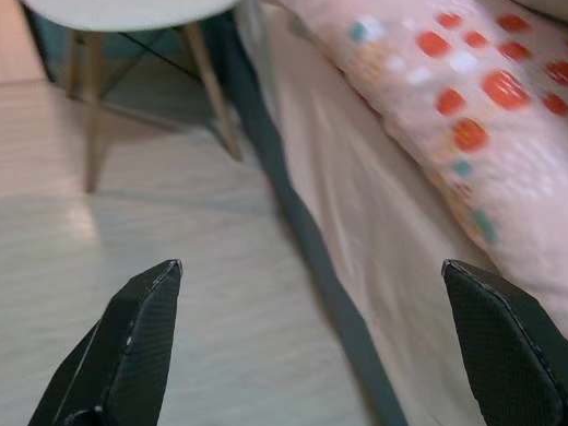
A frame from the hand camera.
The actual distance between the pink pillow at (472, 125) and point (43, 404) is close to forty centimetres.
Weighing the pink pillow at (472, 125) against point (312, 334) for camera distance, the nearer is the pink pillow at (472, 125).
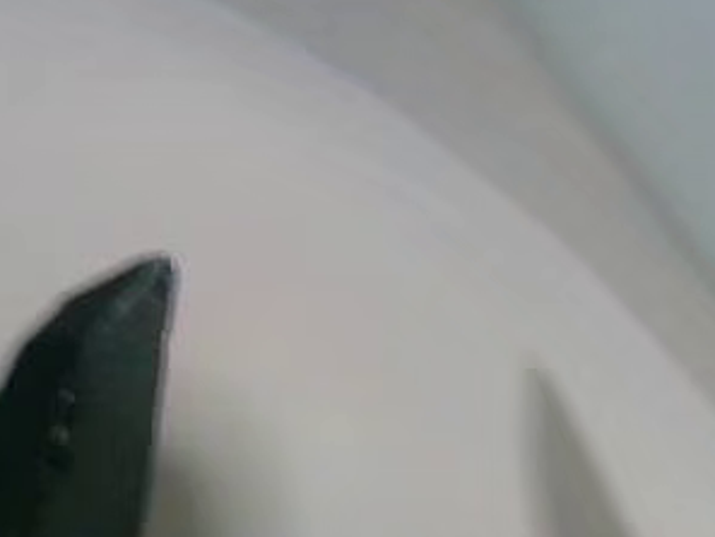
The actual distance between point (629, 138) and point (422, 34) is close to twenty-one centimetres.
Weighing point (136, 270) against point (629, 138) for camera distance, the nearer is point (136, 270).
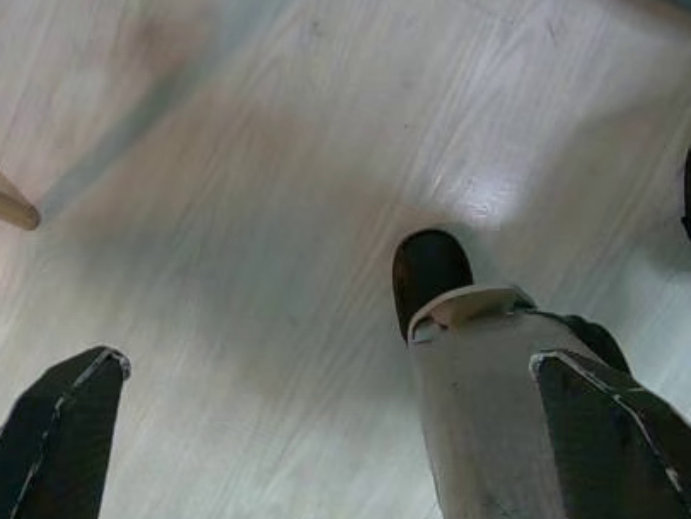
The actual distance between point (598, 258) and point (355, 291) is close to twenty-one centimetres.
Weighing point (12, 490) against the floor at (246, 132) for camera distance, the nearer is point (12, 490).
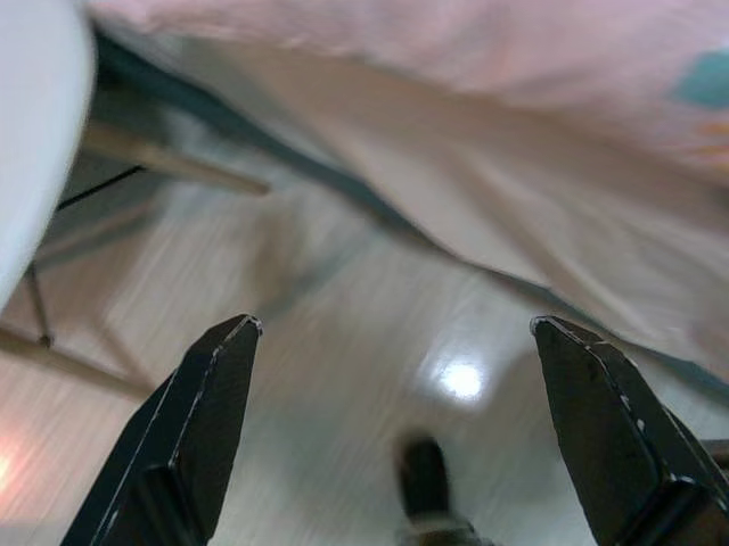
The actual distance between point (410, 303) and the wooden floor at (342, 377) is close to fourteen centimetres.
